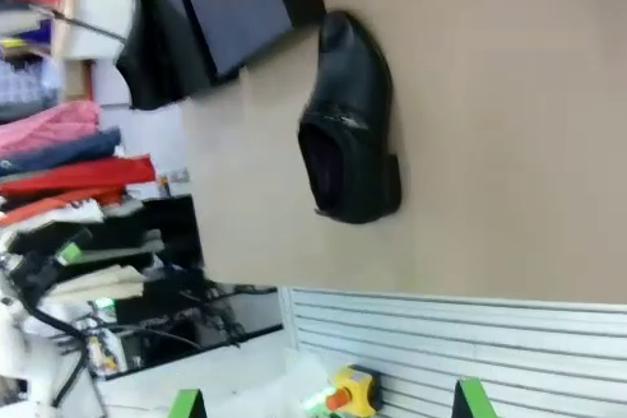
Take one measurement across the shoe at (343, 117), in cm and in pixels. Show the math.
Physical size ≈ 10.3 cm
Opposite edges: (299, 121), (389, 114)
Apparent size = √((389 − 299)² + (121 − 114)²) = 90 px
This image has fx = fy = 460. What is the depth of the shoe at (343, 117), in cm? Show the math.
Distance from the camera = focal length × physical size ÷ apparent size = 460 × 10.3 ÷ 90 = 52.6 cm
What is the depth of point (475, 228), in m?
0.47
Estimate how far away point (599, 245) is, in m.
0.36
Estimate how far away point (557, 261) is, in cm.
40.0
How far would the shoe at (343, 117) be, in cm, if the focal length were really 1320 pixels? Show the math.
Distance from the camera = focal length × physical size ÷ apparent size = 1320 × 10.3 ÷ 90 = 151.1 cm
